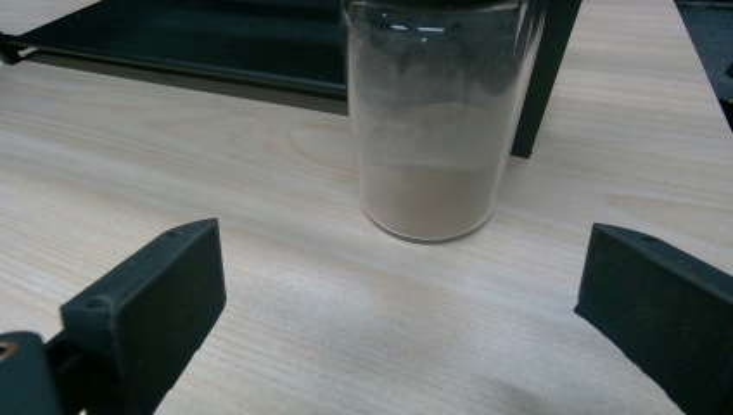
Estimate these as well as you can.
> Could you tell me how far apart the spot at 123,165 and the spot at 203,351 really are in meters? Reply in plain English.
The Euclidean distance from the spot at 123,165 to the spot at 203,351 measures 0.132 meters.
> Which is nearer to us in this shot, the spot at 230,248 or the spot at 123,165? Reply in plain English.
In this photo, of the spot at 230,248 and the spot at 123,165, the one closer to the camera is the spot at 230,248.
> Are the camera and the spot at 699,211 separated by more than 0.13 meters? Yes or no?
Yes
